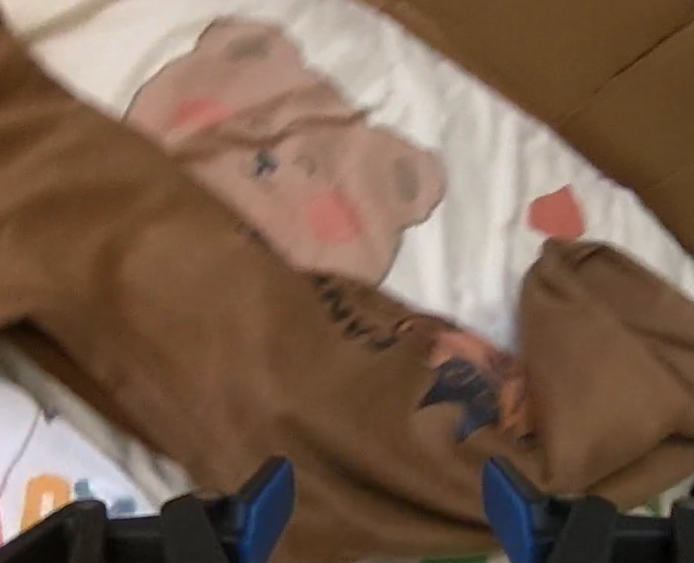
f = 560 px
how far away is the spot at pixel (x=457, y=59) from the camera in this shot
0.516 meters.

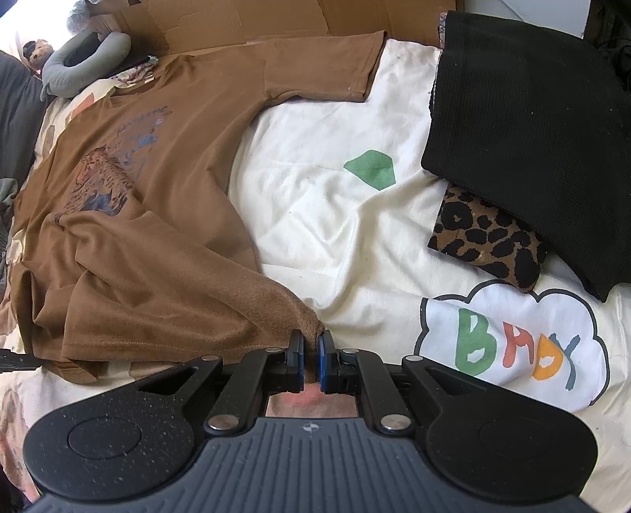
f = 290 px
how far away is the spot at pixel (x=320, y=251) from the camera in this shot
0.230 meters.

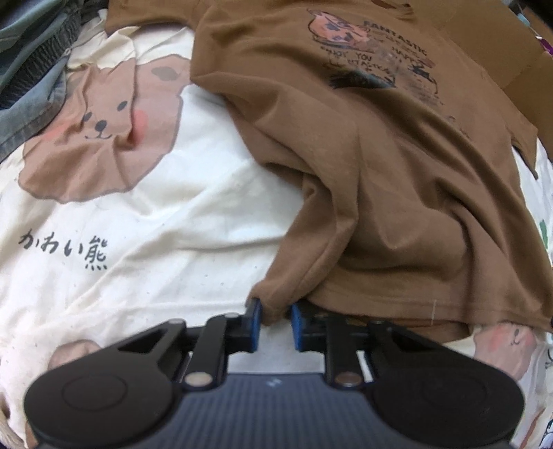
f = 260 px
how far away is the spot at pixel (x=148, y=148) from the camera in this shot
0.174 meters.

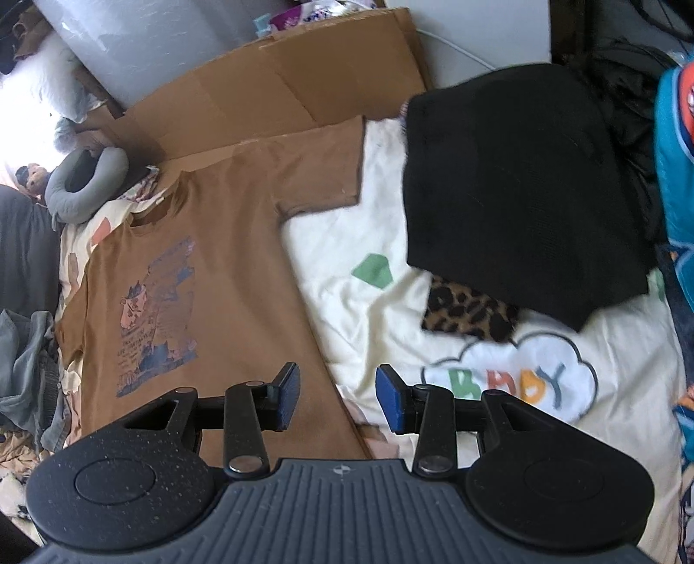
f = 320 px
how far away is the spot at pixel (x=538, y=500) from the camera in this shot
0.040 meters.

